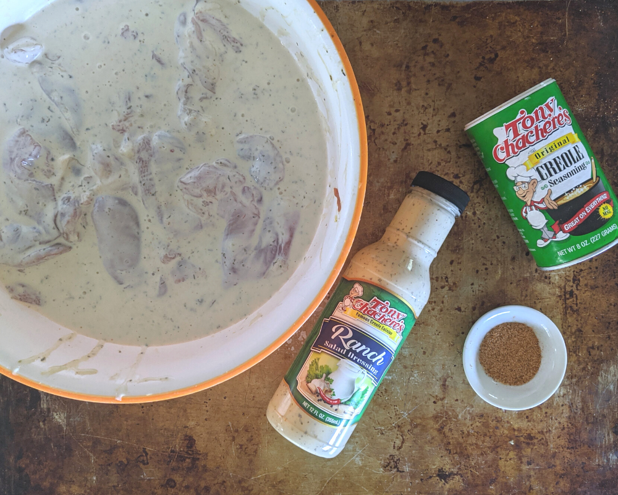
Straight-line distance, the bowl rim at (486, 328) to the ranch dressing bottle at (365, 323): 10.7 centimetres.
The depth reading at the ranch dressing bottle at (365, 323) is 36.7 centimetres.
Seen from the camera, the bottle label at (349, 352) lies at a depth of 36.8 centimetres.
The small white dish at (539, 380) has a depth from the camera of 41.6 centimetres.
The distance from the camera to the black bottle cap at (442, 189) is 37.0 centimetres.
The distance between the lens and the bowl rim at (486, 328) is 41.6 centimetres.
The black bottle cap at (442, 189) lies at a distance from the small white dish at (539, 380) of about 16.7 centimetres.
